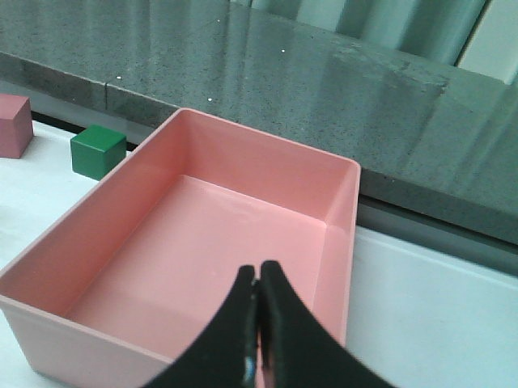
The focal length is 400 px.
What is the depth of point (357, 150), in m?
0.536
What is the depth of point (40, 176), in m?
0.499
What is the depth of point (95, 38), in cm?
64.4
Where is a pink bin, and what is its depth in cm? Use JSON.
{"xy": [340, 243], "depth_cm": 41.9}
